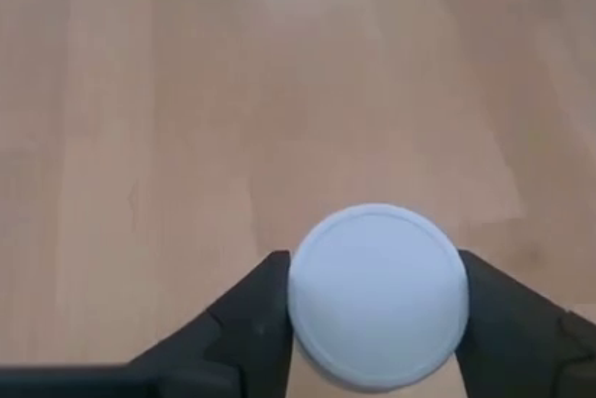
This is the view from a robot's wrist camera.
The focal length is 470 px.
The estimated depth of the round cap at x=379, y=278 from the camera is 3.4 in.
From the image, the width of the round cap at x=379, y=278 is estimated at 1.3 in.
